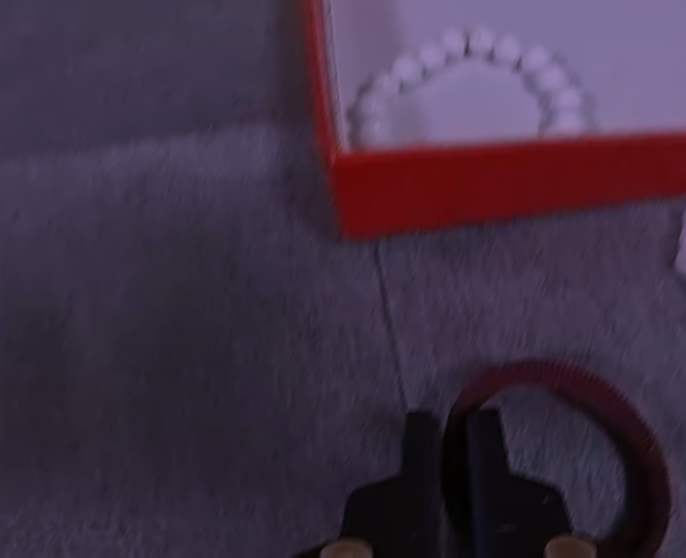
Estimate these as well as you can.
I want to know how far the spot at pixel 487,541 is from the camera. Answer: 0.084 m
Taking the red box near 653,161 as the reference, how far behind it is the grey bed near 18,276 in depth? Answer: 0.031 m
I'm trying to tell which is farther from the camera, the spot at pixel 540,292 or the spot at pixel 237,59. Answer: The spot at pixel 237,59
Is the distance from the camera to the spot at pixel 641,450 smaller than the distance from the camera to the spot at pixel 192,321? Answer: Yes
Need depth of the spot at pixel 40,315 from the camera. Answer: 0.168 m
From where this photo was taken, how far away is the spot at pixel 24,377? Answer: 0.158 m
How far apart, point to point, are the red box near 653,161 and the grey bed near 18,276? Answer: 0.178 m
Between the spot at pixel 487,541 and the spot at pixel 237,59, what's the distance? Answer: 0.184 m
